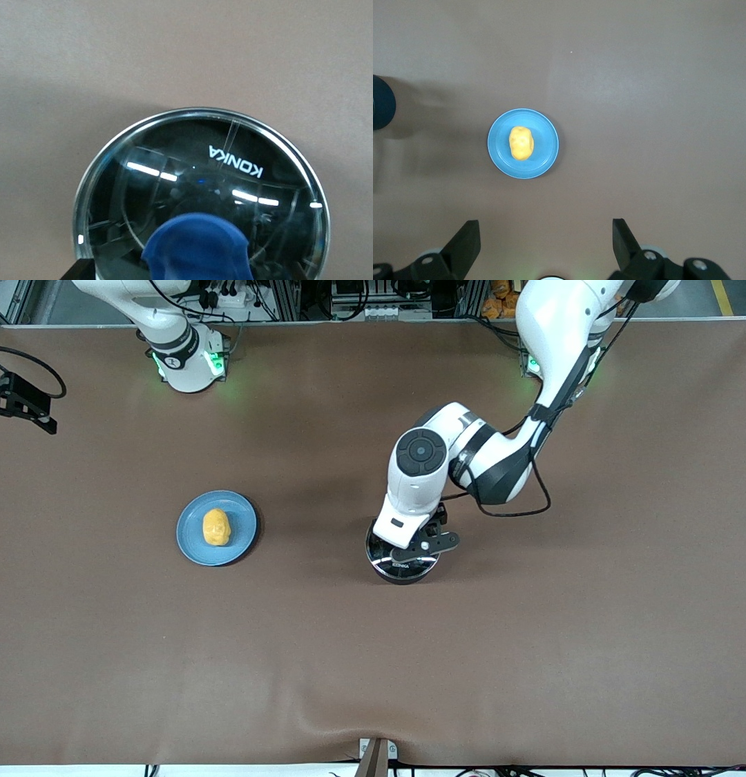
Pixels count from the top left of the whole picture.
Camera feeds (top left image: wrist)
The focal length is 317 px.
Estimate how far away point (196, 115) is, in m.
0.195
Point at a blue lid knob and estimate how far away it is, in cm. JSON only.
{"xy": [199, 268], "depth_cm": 16.5}
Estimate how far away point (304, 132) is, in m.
0.284
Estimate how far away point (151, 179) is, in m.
0.209
